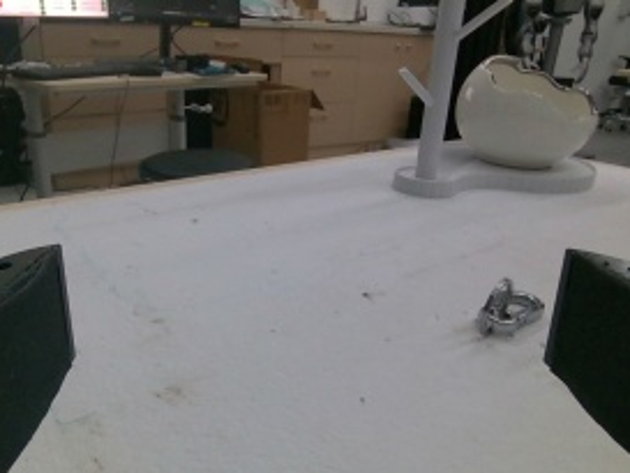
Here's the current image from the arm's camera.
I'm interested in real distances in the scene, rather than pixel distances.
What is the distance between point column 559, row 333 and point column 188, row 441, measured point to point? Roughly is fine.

about 122 millimeters

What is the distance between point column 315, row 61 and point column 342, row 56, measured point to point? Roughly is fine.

about 205 millimeters

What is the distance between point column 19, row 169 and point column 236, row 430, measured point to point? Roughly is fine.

about 2496 millimeters

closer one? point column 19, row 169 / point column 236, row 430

point column 236, row 430

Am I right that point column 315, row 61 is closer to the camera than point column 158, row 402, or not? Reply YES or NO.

NO

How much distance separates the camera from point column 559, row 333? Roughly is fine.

about 99 millimeters

